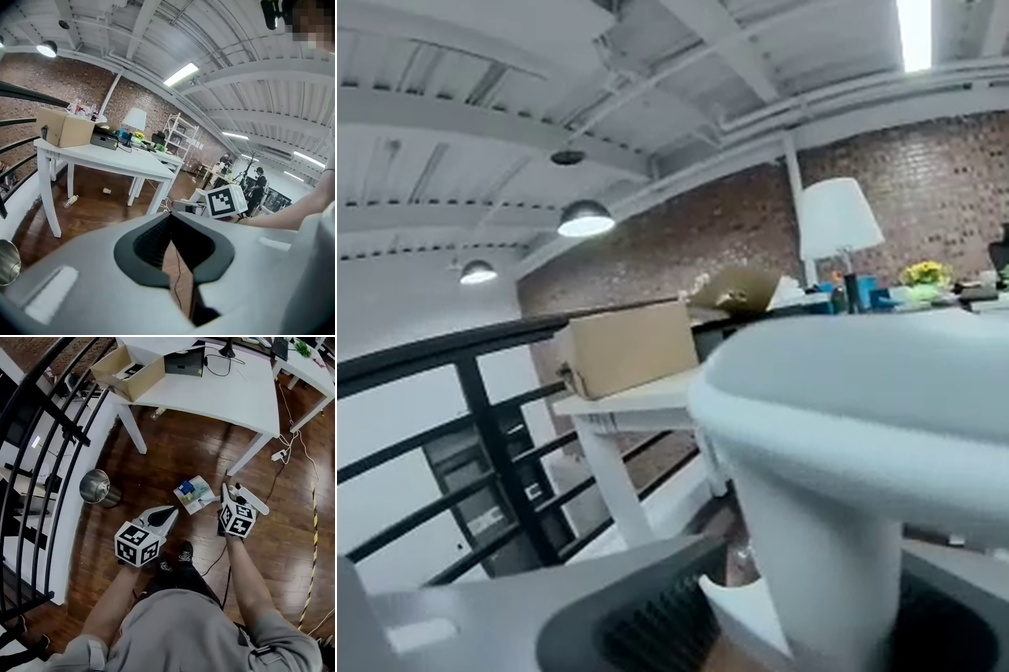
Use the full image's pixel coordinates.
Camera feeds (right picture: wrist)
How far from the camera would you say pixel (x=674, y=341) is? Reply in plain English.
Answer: The distance from the camera to pixel (x=674, y=341) is 0.66 m.
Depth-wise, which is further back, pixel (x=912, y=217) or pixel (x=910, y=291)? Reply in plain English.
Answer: Depth comparison of pixel (x=912, y=217) and pixel (x=910, y=291): the farther is pixel (x=912, y=217).
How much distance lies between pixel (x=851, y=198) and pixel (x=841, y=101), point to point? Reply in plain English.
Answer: distance from pixel (x=851, y=198) to pixel (x=841, y=101) is roughly 2.68 m
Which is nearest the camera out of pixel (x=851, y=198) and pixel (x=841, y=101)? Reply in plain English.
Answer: For pixel (x=851, y=198) versus pixel (x=841, y=101), closer to the camera is pixel (x=851, y=198).
